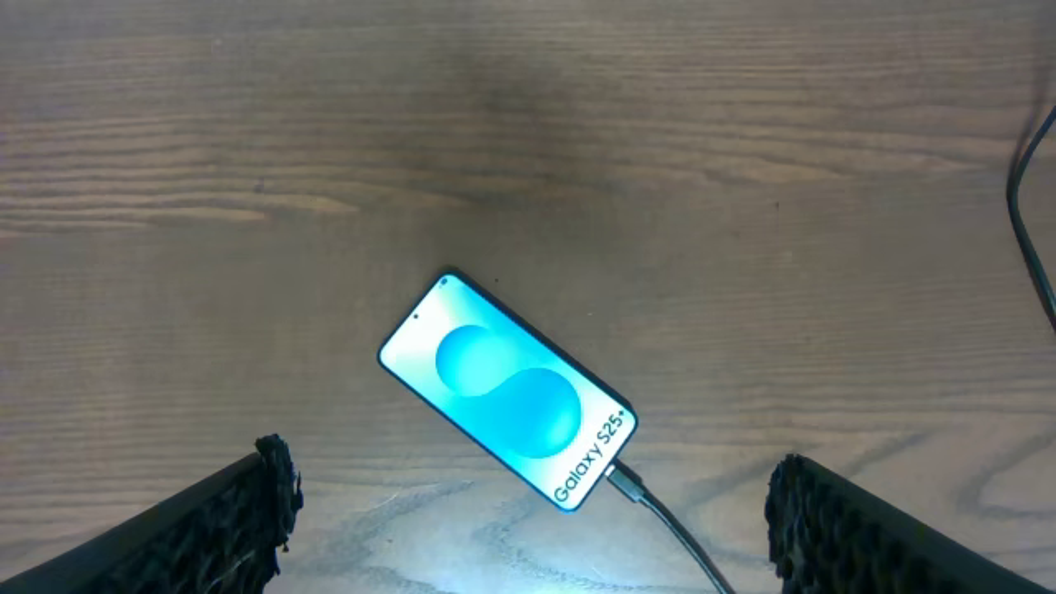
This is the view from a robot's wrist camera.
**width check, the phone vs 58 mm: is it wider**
yep

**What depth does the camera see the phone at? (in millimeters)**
334 mm

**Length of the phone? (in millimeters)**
155 mm

